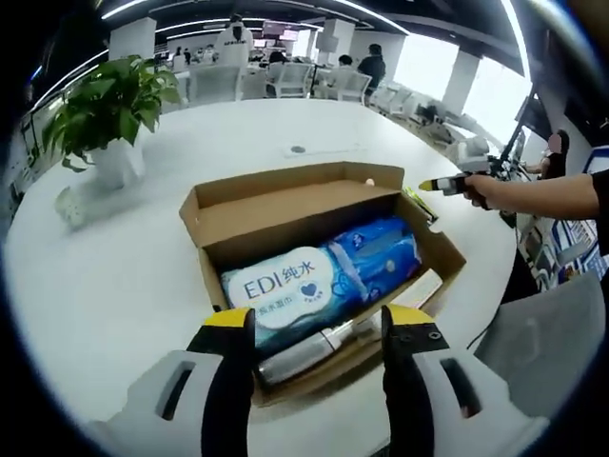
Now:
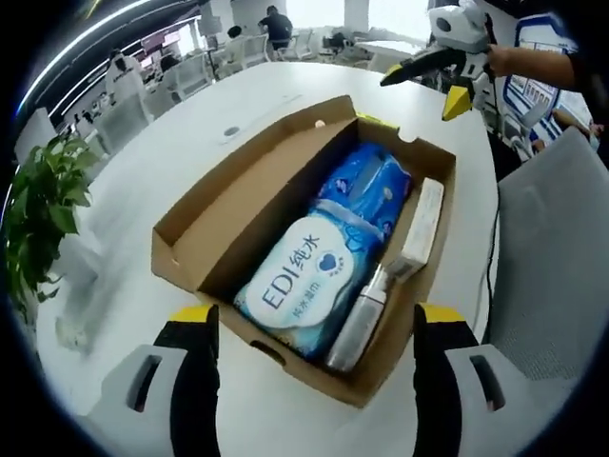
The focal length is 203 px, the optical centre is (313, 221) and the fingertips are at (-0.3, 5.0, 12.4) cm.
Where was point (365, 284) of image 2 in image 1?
[330, 327]
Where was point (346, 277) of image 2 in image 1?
[316, 308]
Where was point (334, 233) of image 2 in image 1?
[328, 272]
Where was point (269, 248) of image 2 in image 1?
[273, 254]
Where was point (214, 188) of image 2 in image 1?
[261, 186]
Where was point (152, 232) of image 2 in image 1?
[191, 189]
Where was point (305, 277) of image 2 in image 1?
[286, 290]
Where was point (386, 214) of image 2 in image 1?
[380, 282]
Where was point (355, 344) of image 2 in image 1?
[289, 366]
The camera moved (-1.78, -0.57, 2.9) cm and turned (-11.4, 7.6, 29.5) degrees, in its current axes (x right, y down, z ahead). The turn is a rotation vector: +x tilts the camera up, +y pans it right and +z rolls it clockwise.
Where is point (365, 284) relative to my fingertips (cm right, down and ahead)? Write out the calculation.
Same point in image 1: (330, 327)
Lens distortion: too large to triangulate
Estimated depth ≈ 19.8 cm
Right of the camera ≈ 5.4 cm
Down from the camera ≈ 6.5 cm
From the fingertips = (right, down, depth) - fingertips = (5.4, 6.5, 19.8) - (-0.3, 5.0, 12.4) = (5.7, 1.5, 7.4) cm
Between the fingers? no
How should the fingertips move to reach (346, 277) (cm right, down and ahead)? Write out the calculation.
Same point in image 1: (316, 308)
Lens distortion: small
Corrected for the turn = (316, 308) rotated by (11.4, -7.6, -29.5) degrees = (321, 259)
Parallax in x = 321 - 346 = -25 px
Pixels from centre = 321 - 313 = 8 px
Depth = (focal length × move right - pixels from centre × move ahead) / parallax = (203 × (-1.78) - 8 × 2.9) / (-25) = (-361.34 - 23.2) / (-25) = -384.54 / (-25) = 15.4 cm
Right of the camera ≈ 2.6 cm
Down from the camera ≈ 4.4 cm
From the fingertips = (right, down, depth) - fingertips = (2.6, 4.4, 15.4) - (-0.3, 5.0, 12.4) = (2.9, -0.6, 3.0) cm
Between the fingers? no
